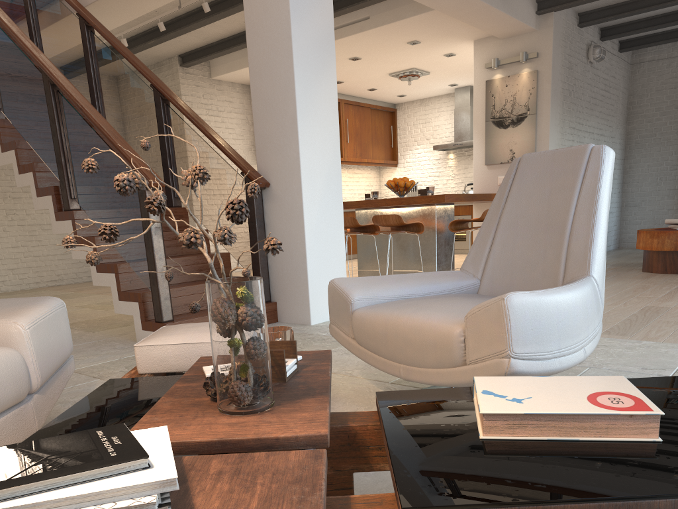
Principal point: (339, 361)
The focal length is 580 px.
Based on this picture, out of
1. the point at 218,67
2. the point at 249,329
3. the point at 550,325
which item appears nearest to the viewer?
the point at 249,329

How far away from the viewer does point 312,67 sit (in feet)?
13.1

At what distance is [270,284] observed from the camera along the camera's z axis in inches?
177

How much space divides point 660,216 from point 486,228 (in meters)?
8.23

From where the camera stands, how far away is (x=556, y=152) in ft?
7.77

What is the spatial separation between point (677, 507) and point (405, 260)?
5397mm

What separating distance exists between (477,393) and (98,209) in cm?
364

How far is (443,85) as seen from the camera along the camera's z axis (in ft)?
31.8

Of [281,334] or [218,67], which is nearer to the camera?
[281,334]

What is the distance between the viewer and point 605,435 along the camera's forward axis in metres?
1.08

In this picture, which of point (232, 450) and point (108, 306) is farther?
point (108, 306)

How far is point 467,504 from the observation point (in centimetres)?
88

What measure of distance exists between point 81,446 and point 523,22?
7189mm

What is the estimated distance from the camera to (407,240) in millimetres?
6042

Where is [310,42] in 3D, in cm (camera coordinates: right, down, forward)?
(-19, -219, 396)

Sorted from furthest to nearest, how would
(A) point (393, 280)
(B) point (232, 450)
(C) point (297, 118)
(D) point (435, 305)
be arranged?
1. (C) point (297, 118)
2. (A) point (393, 280)
3. (D) point (435, 305)
4. (B) point (232, 450)

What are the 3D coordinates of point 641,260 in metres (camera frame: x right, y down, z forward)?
(4.00, -1.35, 7.64)

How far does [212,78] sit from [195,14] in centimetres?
209

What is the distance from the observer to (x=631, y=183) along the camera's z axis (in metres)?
9.40

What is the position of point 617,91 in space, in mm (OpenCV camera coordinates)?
(4185, -4060, 8676)

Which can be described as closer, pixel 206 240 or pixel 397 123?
pixel 206 240

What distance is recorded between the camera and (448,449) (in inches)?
42.4

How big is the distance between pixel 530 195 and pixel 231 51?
6.37 metres
